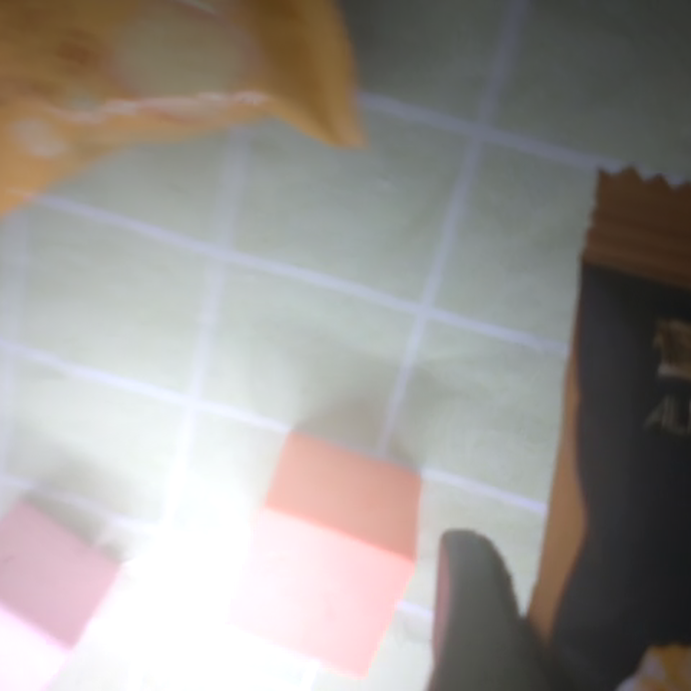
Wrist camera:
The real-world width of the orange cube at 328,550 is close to 3.4 cm.
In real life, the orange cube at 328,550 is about 4.8 cm long.
